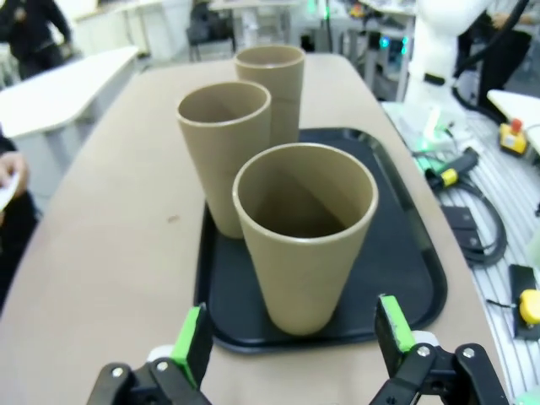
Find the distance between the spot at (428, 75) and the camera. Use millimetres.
606 mm from the camera.

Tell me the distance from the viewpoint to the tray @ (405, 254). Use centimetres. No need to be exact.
The depth is 33 cm.

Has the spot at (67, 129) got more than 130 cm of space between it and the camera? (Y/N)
N

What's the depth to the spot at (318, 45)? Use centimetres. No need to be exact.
Close to 209 cm.

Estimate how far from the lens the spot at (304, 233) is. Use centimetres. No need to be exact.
It's roughly 27 cm from the lens.

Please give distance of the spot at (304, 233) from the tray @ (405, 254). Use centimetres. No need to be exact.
I'd say 14 cm.

